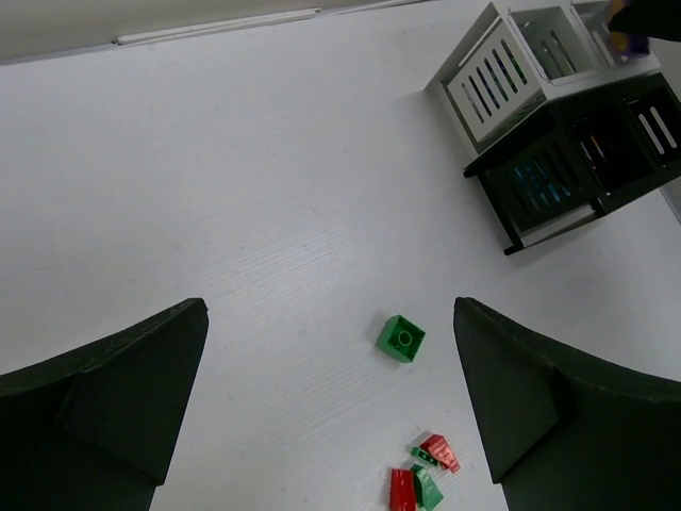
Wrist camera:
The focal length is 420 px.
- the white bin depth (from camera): 0.371 m
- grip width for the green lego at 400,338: 0.036 m
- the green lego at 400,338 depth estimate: 0.388 m
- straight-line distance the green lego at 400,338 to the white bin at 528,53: 0.282 m
